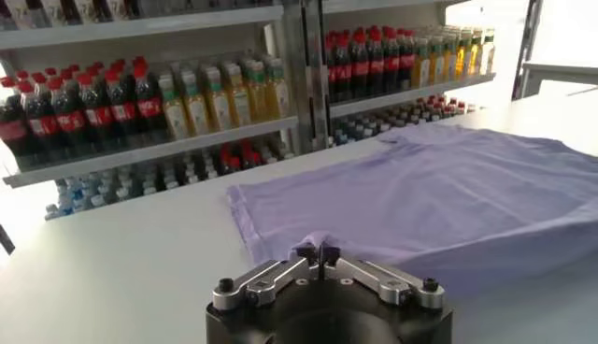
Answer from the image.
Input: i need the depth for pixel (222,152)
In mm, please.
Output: The camera is 1158 millimetres from pixel (222,152).
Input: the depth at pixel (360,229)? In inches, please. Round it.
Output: Estimated at 15 inches.
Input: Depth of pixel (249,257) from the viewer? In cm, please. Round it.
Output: It's 36 centimetres away.
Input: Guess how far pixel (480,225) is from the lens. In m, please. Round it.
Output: Depth: 0.36 metres.
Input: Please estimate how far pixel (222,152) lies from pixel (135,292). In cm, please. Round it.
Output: approx 86 centimetres
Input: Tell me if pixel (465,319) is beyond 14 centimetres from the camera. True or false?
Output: true
